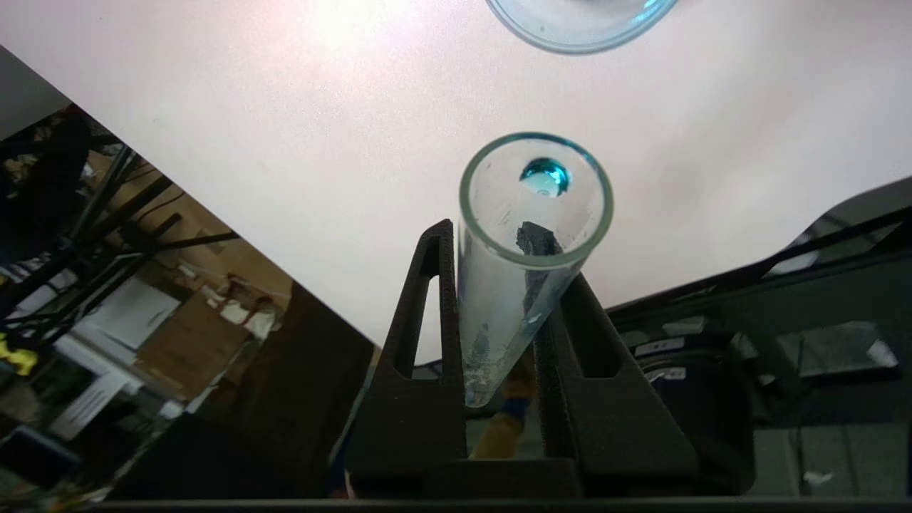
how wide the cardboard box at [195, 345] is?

Something like 0.358 meters.

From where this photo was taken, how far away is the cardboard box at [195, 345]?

I'd say 2.249 meters.

